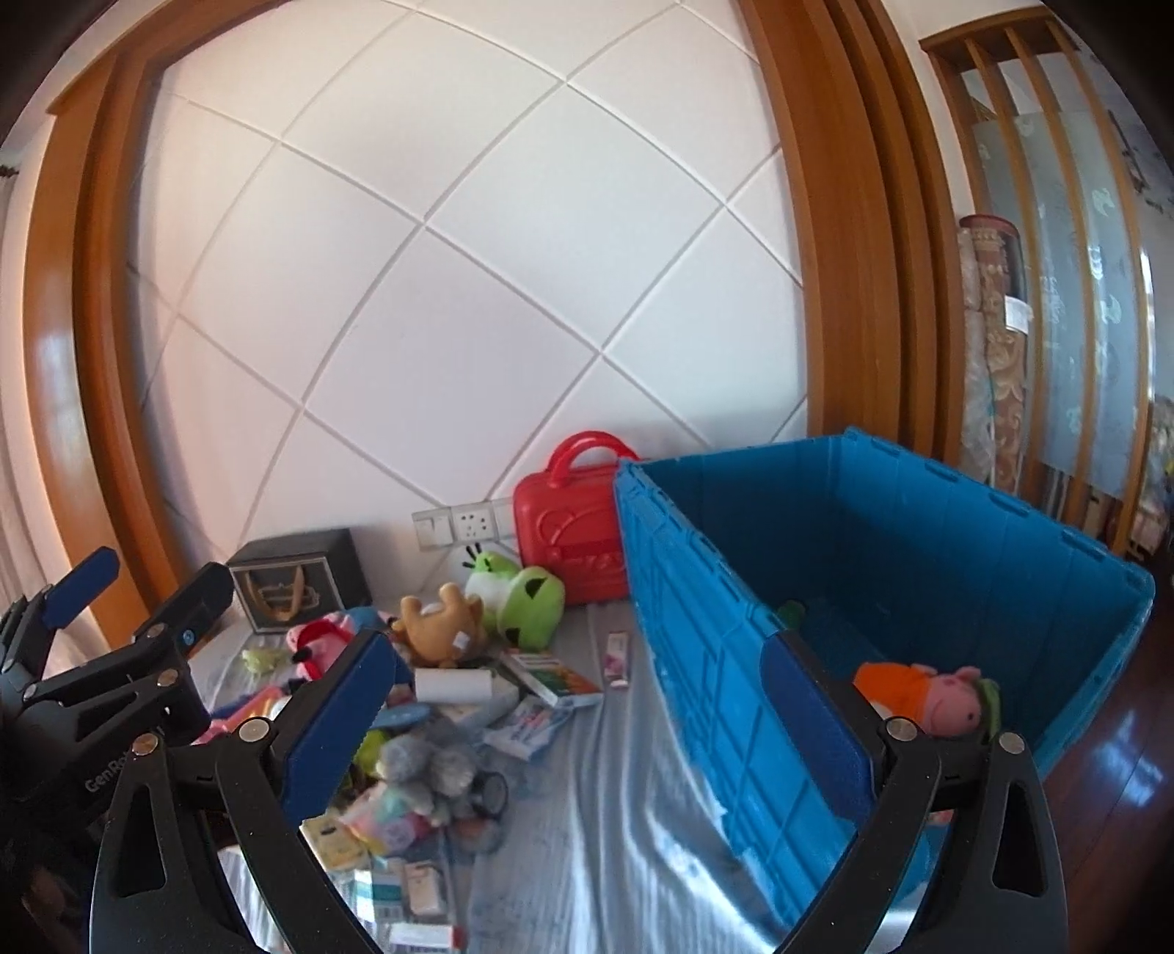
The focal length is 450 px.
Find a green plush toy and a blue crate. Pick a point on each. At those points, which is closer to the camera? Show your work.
Green plush toy: pixel (523, 601), depth ~ 69.1 cm
Blue crate: pixel (907, 561), depth ~ 51.8 cm
Depths: 51.8 < 69.1
Answer: blue crate
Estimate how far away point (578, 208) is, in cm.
72.6
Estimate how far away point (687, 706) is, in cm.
39.7
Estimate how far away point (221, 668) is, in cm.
67.3
